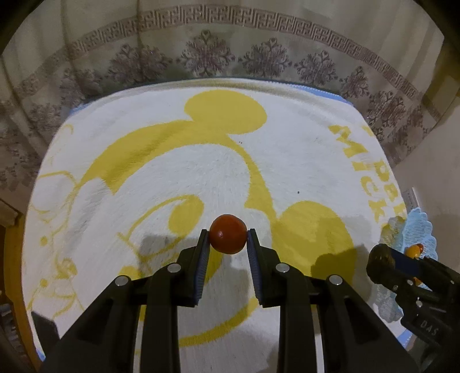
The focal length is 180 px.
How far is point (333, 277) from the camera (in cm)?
6.3
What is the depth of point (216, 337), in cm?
15.3
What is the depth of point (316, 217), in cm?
22.8
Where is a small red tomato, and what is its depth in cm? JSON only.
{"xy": [228, 233], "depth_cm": 11.4}
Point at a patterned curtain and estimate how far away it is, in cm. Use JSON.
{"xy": [218, 54], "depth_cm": 33.7}
